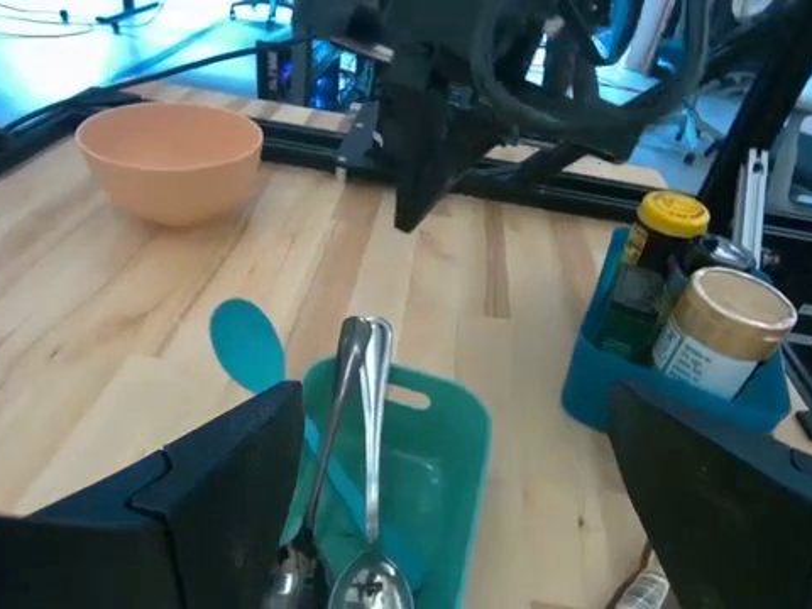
Operator: If a divider were set up midway between the teal spoon seen at (244, 335) and the metal spoon seen at (379, 581), which compartment would the teal spoon seen at (244, 335) end up in, from the camera's view: right or left?
(a) left (b) right
Robot: (a)
Operator: If you crop this photo a little at a time from the bottom edge, which of the teal spoon seen at (244, 335) or the metal spoon seen at (379, 581) gets cut off first?
(a) the metal spoon (b) the teal spoon
Robot: (a)
Operator: If this photo were rotated 90 degrees clockwise, would the teal spoon seen at (244, 335) be above or below the metal spoon seen at (379, 581)?
(a) above (b) below
Robot: (a)
